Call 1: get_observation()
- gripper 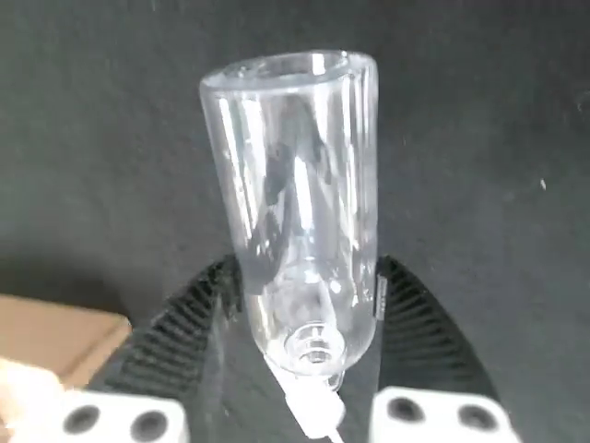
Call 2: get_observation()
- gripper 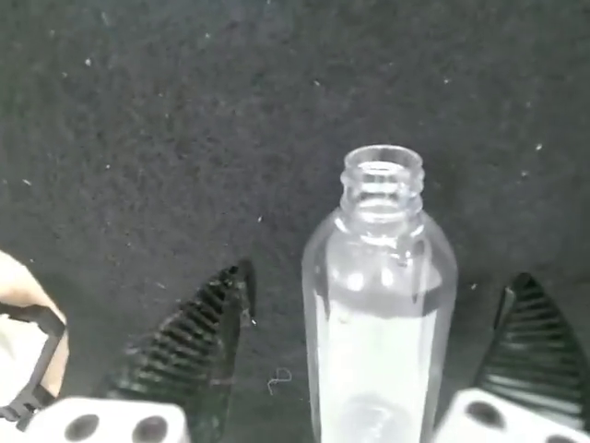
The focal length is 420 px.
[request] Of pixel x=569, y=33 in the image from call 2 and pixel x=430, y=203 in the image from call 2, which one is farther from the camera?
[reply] Pixel x=430, y=203 in the image from call 2 lies farther out.
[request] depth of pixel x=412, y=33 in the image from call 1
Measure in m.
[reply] Around 0.136 m.
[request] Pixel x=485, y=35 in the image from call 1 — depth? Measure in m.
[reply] Its depth is about 0.130 m.
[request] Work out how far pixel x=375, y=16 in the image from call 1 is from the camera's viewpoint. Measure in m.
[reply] Around 0.137 m.
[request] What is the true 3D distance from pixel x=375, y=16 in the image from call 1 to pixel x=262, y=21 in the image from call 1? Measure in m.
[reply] roughly 0.040 m
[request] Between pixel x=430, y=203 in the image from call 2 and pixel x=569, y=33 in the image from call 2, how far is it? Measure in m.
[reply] Looks like 0.053 m.
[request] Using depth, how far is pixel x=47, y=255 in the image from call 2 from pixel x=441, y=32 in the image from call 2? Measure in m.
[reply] Roughly 0.160 m in a straight line.
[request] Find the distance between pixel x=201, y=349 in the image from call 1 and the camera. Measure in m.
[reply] Maybe 0.098 m.
